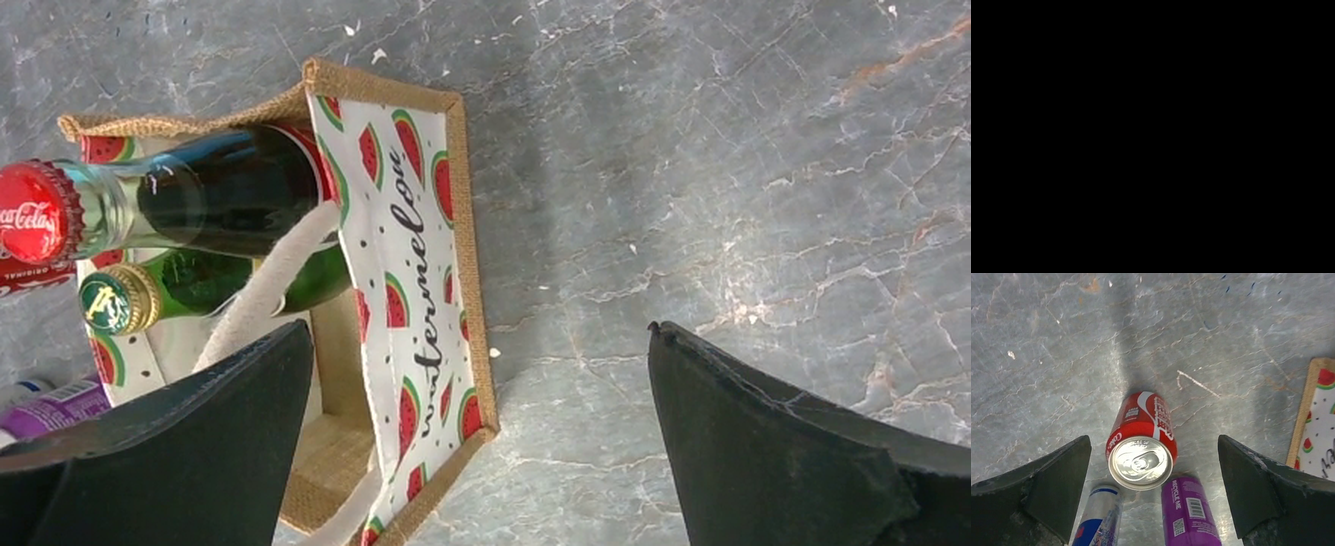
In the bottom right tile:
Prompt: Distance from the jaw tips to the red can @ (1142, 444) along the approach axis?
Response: 0.013 m.

